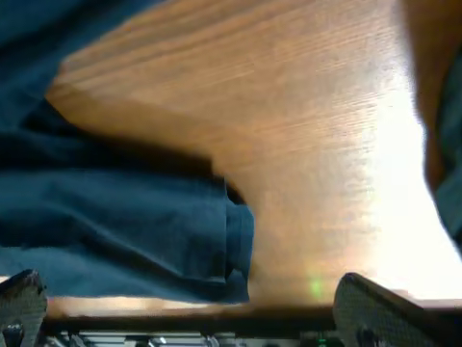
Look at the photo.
What is the remaining forward travel for the fingers to reach the blue fabric seen at column 15, row 197, in centimetres? Digits only.
20.0
For the blue fabric seen at column 15, row 197, what's the left/right correction for the gripper, in centimetres?
left: 17.6
